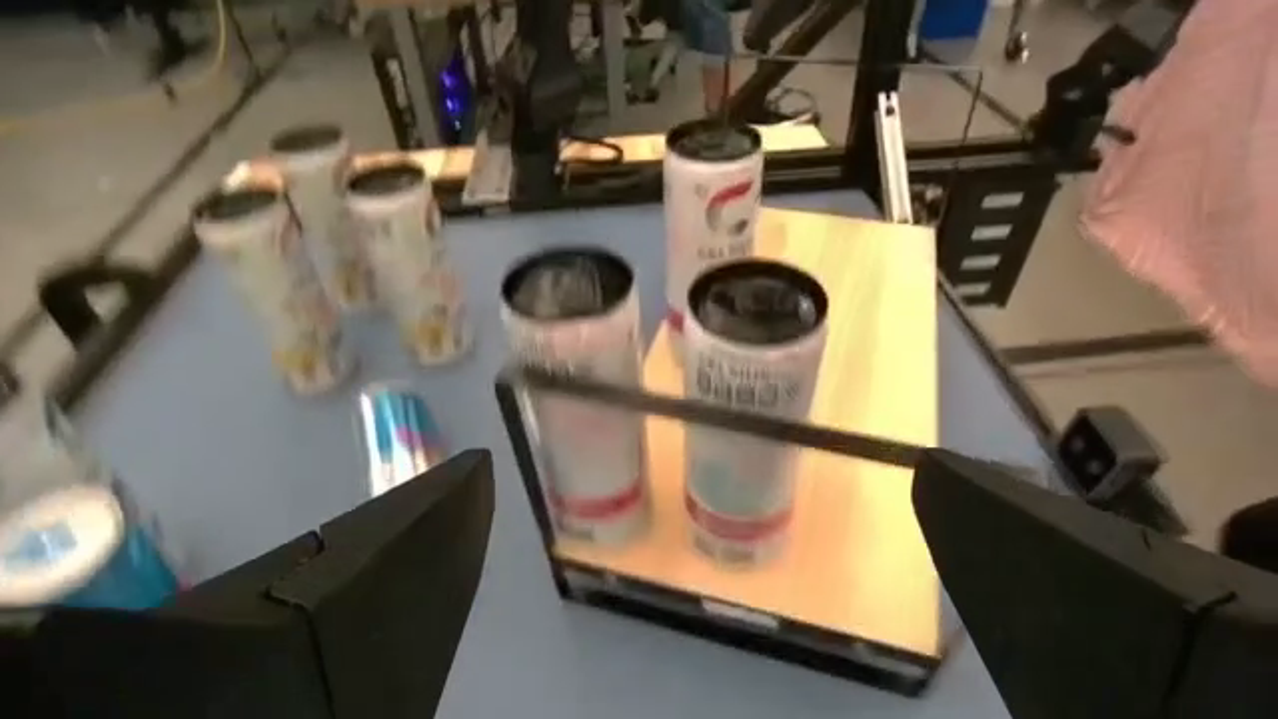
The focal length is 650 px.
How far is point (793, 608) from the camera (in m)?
0.32
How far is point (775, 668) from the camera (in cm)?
34.6
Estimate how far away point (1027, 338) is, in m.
1.89
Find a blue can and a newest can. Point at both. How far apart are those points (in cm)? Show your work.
Blue can: pixel (396, 420), depth ≈ 41.1 cm
Newest can: pixel (711, 170), depth ≈ 35.1 cm
Difference across the image ≈ 24.0 cm
Depth difference = 41.1 − 35.1 = 6.0 cm
Distance = √(difference across the image² + depth difference²) = √(24.0² + 6.0²) = 24.7 cm
